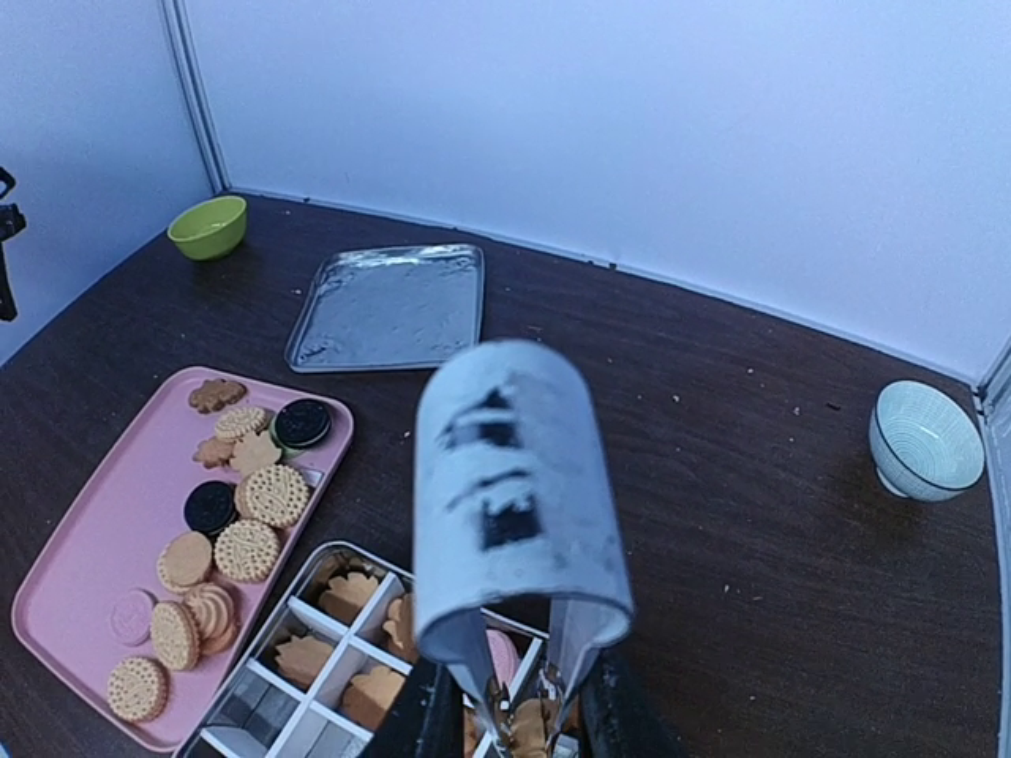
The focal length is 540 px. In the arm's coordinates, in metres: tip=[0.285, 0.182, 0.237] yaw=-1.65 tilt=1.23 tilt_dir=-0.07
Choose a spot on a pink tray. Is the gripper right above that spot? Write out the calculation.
Pink tray: at (124, 517)
Where the gripper would land: below the image
Gap right in the image: about -0.328 m
Gap up in the image: about 0.144 m
Image right, in the arm's axes = (cos(yaw), sin(yaw)) = (cos(-1.65), sin(-1.65)) = (-0.079, -0.997)
Image up, in the arm's axes = (-sin(yaw), cos(yaw)) = (0.997, -0.079)
Move = gap right * image right + gap up * image up = -0.328 * (-0.079, -0.997) + 0.144 * (0.997, -0.079) = (0.169, 0.316) m
New position = tip + move = (0.285, 0.182) + (0.169, 0.316) = (0.454, 0.498) m
Distance to move = sqrt(0.169^2 + 0.316^2) = 0.358 m
Lined up (within 0.02 m)? 0.358 >= 0.02, so no
